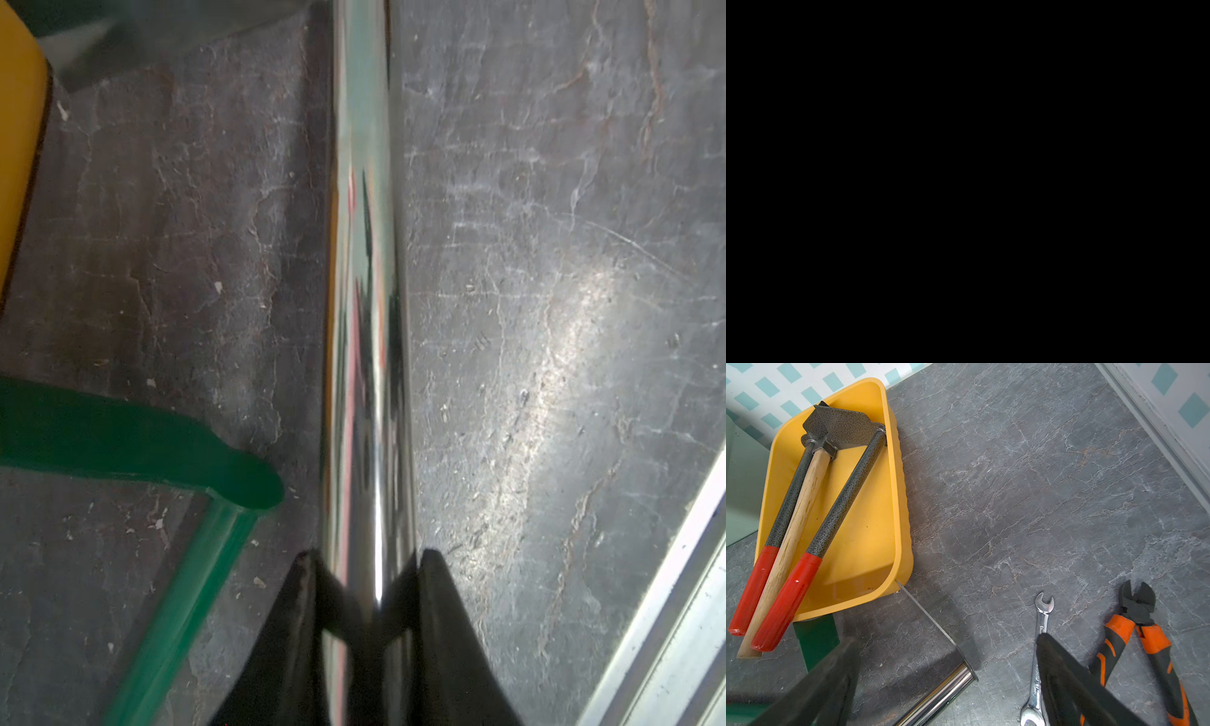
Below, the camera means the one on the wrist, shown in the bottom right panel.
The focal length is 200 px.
So how far is the thin flat blade @ [918, 604] from the red grip @ [786, 609]?
15.9 centimeters
Find the depth of the thin flat blade @ [918, 604].
28.5 centimeters
Given the storage box @ [864, 539] and the red grip @ [786, 609], return the one farther from the camera.
the storage box
How far away from the viewer does the point at [863, 711] sit?
26.4 centimeters
Tell me the distance from the camera to the point at [1119, 428].
29.4 centimeters
